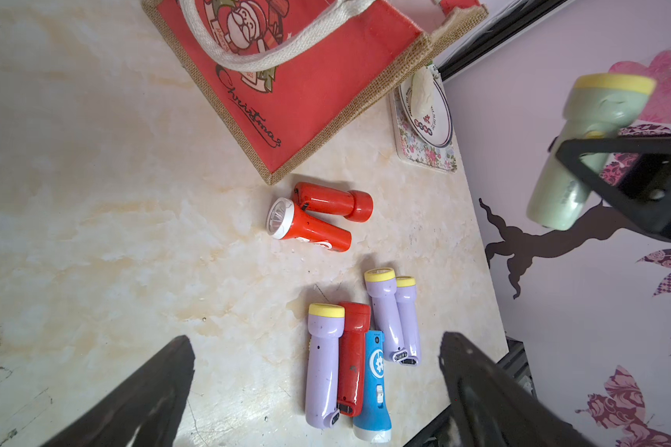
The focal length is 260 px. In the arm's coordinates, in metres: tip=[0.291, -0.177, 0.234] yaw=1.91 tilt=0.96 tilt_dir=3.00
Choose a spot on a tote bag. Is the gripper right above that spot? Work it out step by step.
Tote bag: pixel (342, 114)
Going straight down, the gripper lands at: (197, 320)
Gap right in the image ≈ 0.066 m
Gap up in the image ≈ 0.163 m
Image right, in the arm's axes = (cos(yaw), sin(yaw)) = (cos(1.91), sin(1.91)) = (-0.333, 0.943)
Image up, in the arm's axes = (-sin(yaw), cos(yaw)) = (-0.943, -0.333)
Move = gap right × image right + gap up × image up = 0.066 × (-0.333, 0.943) + 0.163 × (-0.943, -0.333) = (-0.176, 0.008) m
New position = tip + move = (0.291, -0.177) + (-0.176, 0.008) = (0.115, -0.169) m
Distance to move = √((-0.176)² + 0.008²) = 0.176 m
Lined up (within 0.02 m)? 0.176 ≥ 0.02, so no
